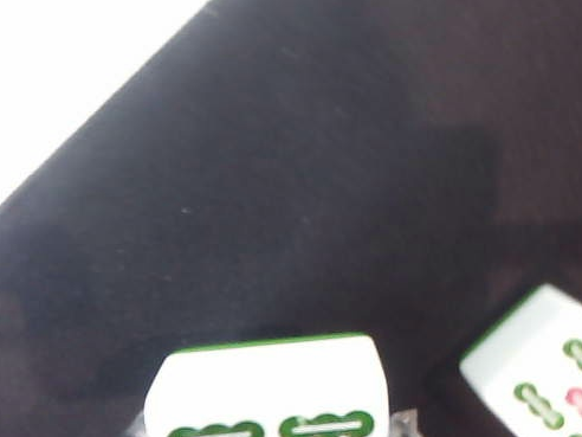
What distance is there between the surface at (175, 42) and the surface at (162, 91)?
1.3 centimeters

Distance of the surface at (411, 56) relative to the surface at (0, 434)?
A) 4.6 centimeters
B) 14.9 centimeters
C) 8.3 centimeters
B) 14.9 centimeters

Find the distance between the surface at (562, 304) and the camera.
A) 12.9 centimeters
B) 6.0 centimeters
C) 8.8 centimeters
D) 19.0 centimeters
A) 12.9 centimeters

